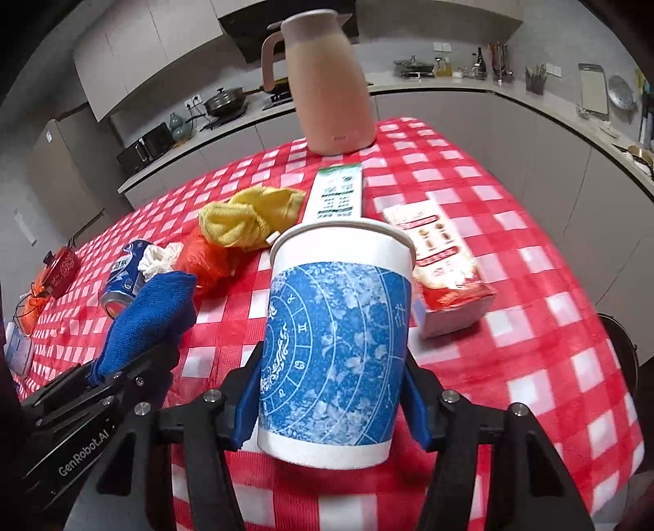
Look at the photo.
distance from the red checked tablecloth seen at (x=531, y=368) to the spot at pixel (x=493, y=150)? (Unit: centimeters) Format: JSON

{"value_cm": 195.1}

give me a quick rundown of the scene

A dark gripper reaches over a table in a kitchen, with a paper cup between its jaws. Around the cup are a tall pitcher, some boxes, cloths, a can and a few other items. Grey cabinets and a counter with cookware run along the back.

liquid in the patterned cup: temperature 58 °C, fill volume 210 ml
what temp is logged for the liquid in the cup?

The logged temperature is 58 °C.

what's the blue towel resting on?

It's on the table, partly against the black gripper hardware at the left.

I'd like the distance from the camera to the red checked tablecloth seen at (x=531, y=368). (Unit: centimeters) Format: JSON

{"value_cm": 12.3}

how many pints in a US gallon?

8 pints

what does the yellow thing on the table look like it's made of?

It looks like soft fabric, like a cleaning cloth.

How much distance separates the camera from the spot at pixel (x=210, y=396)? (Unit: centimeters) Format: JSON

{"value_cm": 7.2}

